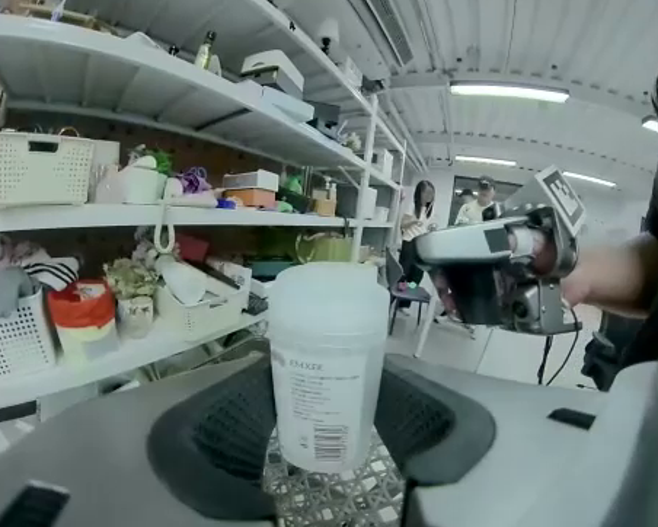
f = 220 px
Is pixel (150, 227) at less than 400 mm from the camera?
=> nope
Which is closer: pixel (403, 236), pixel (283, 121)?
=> pixel (283, 121)
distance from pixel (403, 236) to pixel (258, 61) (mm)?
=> around 2041 mm
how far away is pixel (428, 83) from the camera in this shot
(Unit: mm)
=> around 1882 mm
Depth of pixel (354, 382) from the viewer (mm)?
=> around 88 mm
